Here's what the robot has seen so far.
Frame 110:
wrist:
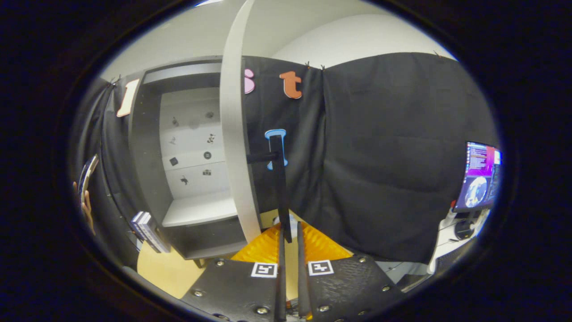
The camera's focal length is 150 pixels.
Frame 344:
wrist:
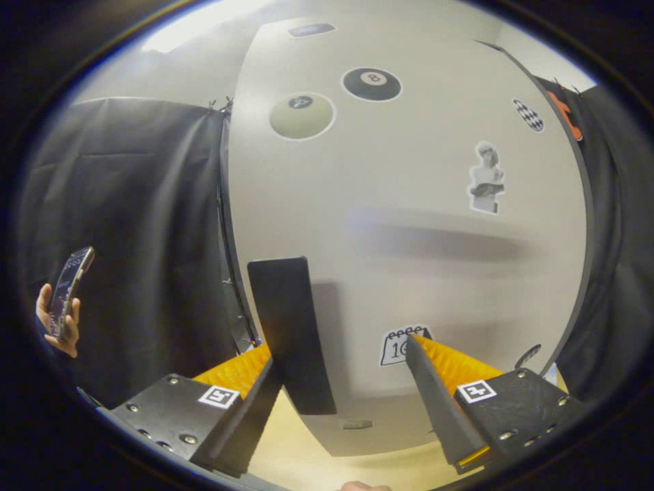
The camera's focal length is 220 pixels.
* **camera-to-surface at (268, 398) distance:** 8.5 cm
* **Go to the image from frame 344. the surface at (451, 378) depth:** 7.7 cm
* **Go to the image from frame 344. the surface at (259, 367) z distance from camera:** 10.0 cm
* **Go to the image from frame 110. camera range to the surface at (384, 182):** 84.5 cm
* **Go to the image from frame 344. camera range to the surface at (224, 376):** 8.6 cm
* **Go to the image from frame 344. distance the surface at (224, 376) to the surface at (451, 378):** 11.4 cm
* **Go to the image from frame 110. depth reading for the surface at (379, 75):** 67.3 cm
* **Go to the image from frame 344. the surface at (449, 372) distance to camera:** 8.1 cm
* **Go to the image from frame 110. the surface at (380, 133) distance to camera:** 82.2 cm
